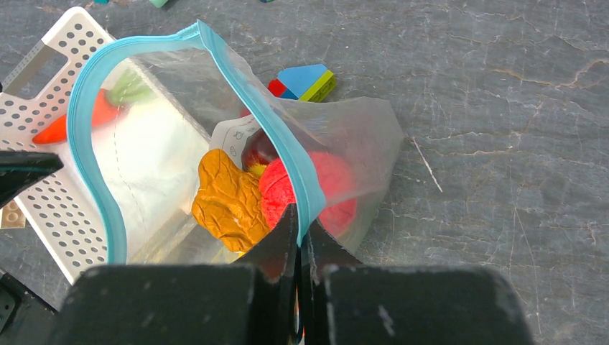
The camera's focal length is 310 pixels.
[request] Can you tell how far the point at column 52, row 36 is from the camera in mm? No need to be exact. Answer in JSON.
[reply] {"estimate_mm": 372}
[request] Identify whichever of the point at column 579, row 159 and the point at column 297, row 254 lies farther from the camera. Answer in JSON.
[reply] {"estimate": "point at column 579, row 159"}
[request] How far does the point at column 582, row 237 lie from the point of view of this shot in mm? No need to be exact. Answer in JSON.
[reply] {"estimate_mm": 310}
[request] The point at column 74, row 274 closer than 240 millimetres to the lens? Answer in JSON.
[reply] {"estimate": false}
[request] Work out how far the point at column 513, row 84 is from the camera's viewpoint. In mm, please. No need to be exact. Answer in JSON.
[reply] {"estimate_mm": 341}
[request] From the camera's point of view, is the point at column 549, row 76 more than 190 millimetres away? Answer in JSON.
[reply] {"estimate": true}
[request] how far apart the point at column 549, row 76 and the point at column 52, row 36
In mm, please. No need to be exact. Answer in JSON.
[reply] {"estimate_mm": 576}
